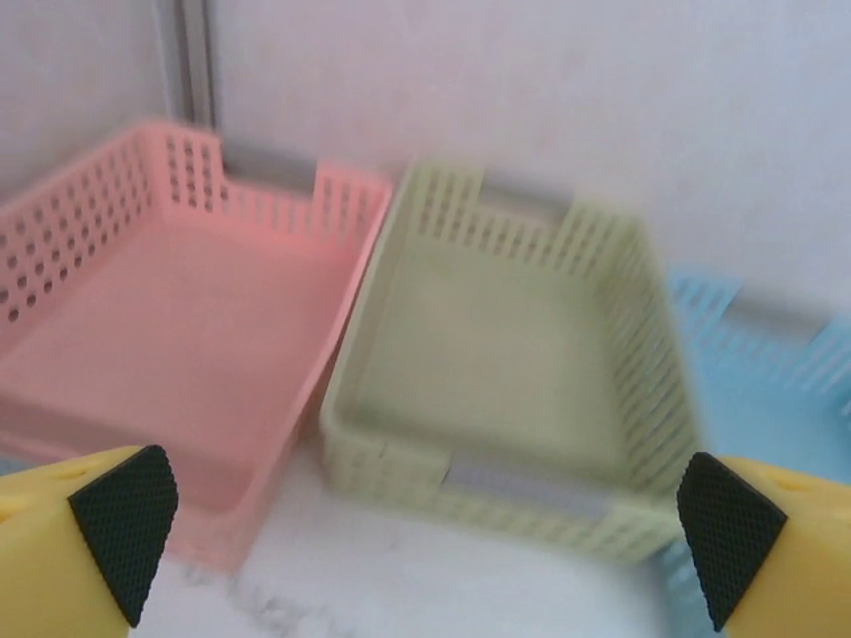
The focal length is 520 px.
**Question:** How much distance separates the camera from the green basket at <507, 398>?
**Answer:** Close to 38.6 cm.

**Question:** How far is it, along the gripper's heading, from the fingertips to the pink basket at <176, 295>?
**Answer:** 28.0 cm ahead.

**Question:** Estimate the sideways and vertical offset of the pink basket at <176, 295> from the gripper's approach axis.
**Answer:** Move the gripper 19.5 cm left and 10.5 cm down.

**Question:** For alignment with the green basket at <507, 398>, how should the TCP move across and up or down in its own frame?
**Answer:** You'd move 5.7 cm right and 16.8 cm down.

